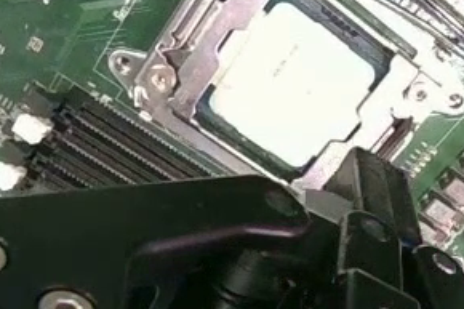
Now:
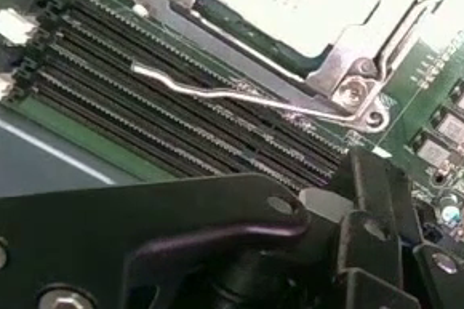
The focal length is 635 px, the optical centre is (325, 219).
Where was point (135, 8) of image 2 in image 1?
[140, 113]
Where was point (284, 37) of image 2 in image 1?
[272, 148]
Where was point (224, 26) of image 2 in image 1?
[220, 134]
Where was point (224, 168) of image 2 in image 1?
hidden
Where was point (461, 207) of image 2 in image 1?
hidden
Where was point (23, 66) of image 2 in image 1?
[35, 160]
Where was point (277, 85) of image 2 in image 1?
hidden
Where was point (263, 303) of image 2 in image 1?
on the gripper
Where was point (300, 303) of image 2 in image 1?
on the gripper
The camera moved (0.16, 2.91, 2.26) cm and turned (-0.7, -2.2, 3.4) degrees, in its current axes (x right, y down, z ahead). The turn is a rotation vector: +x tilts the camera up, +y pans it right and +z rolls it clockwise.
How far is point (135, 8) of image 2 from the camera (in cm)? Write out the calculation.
Match in image 1: (140, 113)
Lens distortion: small
Without the rotation = (140, 113) rotated by (0.7, 2.2, -3.4) degrees = (160, 117)
Shift in y = 117 - 8 = 109 px
Pixels from centre = 117 - 219 = -102 px
Depth = (focal length * move down - pixels from centre * move ahead) / shift = (635 * 2.91 - (-102) * 2.26) / 109 = (1847.85 - (-230.52)) / 109 = 2078.37 / 109 = 19.1 cm
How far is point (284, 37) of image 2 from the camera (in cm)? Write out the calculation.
Match in image 1: (272, 148)
Lens distortion: small
Without the rotation = (272, 148) rotated by (0.7, 2.2, -3.4) degrees = (292, 143)
Shift in y = 143 - 37 = 106 px
Pixels from centre = 143 - 219 = -76 px
Depth = (focal length * move down - pixels from centre * move ahead) / shift = (635 * 2.91 - (-76) * 2.26) / 106 = (1847.85 - (-171.76)) / 106 = 2019.61 / 106 = 19.1 cm
